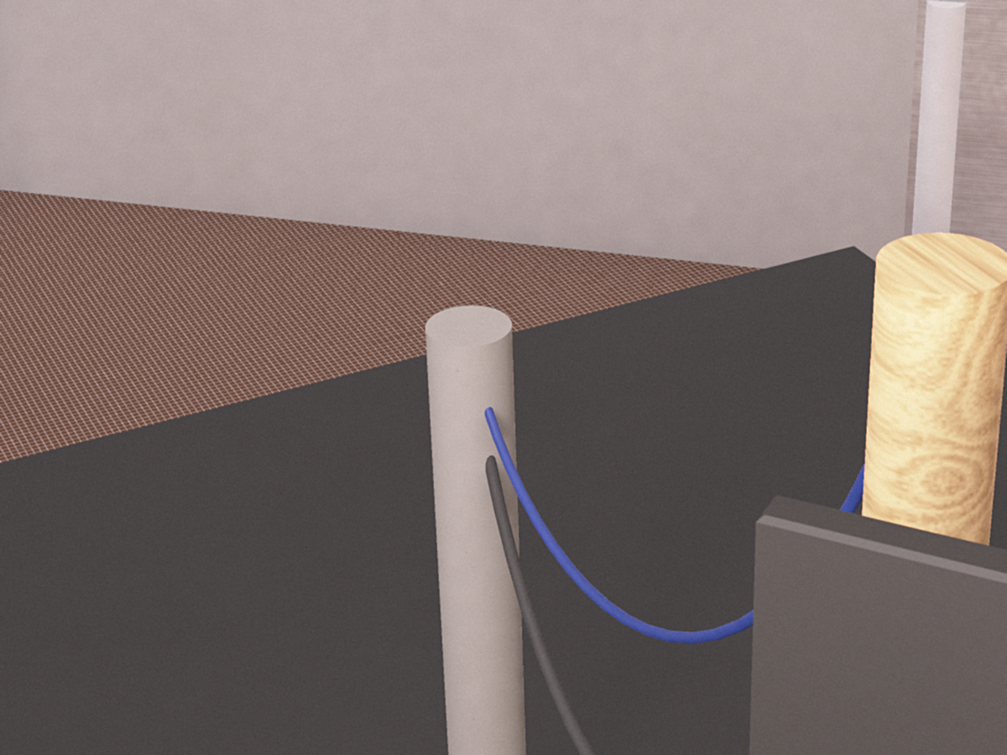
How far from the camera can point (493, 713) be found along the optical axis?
2.566 feet

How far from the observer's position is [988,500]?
480mm

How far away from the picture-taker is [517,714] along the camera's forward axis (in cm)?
78.9

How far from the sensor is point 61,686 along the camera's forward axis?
1.04m

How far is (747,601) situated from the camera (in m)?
1.08

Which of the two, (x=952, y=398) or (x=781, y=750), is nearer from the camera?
(x=781, y=750)

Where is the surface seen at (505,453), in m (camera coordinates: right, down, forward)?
(0.001, 0.024, 0.719)

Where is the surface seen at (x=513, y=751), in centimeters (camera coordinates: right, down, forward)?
(0.4, 12.9, 79.5)

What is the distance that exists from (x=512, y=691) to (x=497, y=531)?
0.07 meters

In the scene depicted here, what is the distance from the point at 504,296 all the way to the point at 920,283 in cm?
258.9

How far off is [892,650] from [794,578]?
0.060 feet

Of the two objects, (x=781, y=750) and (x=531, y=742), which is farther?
(x=531, y=742)

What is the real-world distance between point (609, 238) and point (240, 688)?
2.14 metres

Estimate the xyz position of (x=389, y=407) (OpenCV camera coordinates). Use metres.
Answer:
(-0.061, 0.016, 1.246)

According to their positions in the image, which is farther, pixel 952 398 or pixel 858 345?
pixel 858 345

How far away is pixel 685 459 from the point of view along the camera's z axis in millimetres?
1191

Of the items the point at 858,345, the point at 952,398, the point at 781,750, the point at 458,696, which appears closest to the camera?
the point at 781,750

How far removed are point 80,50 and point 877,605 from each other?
298.7 cm

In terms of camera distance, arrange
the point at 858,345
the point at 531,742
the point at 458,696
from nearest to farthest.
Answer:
the point at 458,696
the point at 531,742
the point at 858,345

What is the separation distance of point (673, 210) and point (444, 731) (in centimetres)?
212.8

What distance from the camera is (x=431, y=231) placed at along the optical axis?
3205 mm

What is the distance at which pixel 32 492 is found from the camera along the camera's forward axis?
46.55 inches

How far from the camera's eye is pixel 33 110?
10.805ft
